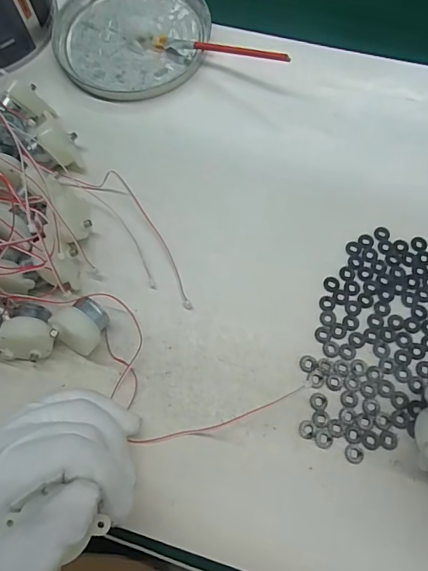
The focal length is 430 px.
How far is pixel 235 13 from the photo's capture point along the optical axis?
2.833 feet

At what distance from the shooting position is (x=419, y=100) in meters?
0.334

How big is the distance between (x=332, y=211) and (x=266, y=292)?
0.077 meters

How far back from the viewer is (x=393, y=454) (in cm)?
25.0

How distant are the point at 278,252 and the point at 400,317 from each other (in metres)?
0.090

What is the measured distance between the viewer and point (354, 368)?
26.8cm

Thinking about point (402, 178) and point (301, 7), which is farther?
point (301, 7)

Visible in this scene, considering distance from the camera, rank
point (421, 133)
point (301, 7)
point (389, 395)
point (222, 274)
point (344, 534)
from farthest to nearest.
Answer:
point (301, 7) → point (421, 133) → point (222, 274) → point (389, 395) → point (344, 534)

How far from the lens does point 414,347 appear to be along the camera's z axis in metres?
0.271

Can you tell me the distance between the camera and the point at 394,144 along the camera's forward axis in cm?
32.4

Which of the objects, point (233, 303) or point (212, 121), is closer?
point (233, 303)

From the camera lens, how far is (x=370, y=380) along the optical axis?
26.6cm

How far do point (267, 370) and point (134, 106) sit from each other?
0.760 feet

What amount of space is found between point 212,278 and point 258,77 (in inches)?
6.88

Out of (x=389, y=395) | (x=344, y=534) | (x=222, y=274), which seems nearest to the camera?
(x=344, y=534)

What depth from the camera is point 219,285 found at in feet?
0.957

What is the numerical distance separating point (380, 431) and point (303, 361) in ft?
0.195

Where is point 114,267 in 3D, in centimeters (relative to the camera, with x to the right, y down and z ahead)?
(-6.9, -1.3, 29.7)

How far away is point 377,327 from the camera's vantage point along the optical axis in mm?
276

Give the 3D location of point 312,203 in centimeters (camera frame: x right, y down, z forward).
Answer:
(7.1, -5.9, 30.9)

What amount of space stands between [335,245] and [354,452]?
0.439ft

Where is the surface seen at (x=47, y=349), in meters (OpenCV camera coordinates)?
(-0.103, 0.040, 0.266)

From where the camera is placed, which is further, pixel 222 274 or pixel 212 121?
pixel 212 121
